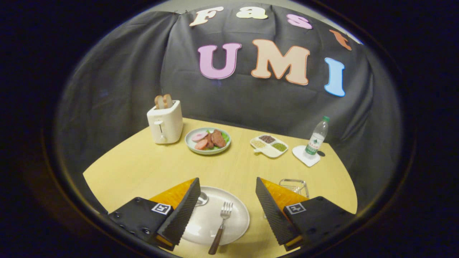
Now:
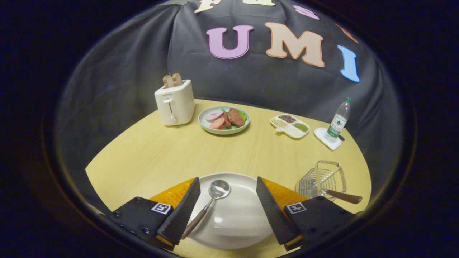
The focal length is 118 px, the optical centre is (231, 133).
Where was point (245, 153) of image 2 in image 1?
[224, 172]
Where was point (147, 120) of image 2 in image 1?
[139, 136]
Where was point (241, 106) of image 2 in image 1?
[224, 127]
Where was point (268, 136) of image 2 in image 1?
[247, 156]
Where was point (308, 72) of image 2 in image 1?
[291, 91]
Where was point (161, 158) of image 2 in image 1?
[152, 173]
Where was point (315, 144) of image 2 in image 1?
[292, 162]
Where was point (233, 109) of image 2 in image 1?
[217, 131]
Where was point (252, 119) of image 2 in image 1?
[233, 140]
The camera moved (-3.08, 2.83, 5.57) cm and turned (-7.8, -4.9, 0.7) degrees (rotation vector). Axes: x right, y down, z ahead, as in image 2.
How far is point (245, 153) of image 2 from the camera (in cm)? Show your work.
In image 1: (224, 172)
Lens distortion: too large to triangulate
Estimated depth ≈ 33.3 cm
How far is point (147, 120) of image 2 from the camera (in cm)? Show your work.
In image 1: (139, 136)
Lens distortion: too large to triangulate
Estimated depth ≈ 48.7 cm
